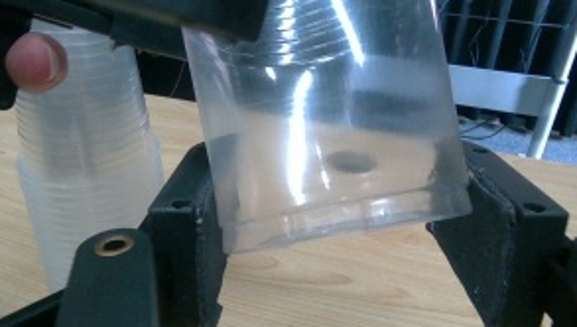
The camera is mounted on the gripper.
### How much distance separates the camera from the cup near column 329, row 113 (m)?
0.074 metres

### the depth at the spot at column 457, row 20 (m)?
1.906 metres

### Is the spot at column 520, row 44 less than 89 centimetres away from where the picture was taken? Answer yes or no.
No

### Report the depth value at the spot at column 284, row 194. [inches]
2.9 inches

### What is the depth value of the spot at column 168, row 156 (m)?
0.420 metres

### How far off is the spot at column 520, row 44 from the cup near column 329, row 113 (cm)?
211.7 centimetres

